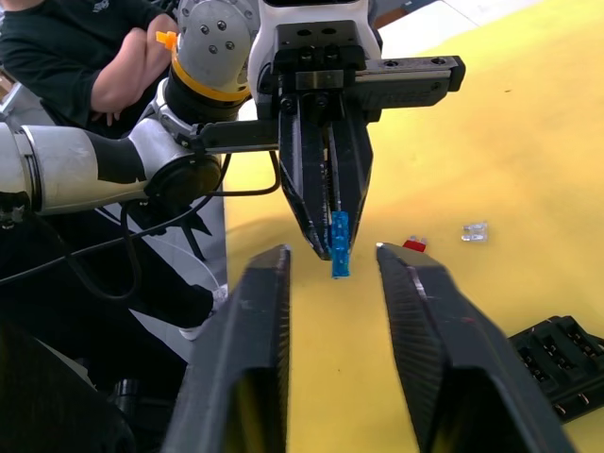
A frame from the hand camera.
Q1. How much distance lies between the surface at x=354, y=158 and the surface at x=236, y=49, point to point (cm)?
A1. 13.7 cm

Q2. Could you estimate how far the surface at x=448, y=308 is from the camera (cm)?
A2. 6.6 cm

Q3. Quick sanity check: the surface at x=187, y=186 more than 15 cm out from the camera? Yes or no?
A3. Yes

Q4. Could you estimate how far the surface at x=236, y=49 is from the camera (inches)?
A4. 8.7 in

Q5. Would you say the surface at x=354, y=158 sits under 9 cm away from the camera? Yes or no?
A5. No

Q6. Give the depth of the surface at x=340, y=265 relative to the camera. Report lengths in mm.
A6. 119 mm

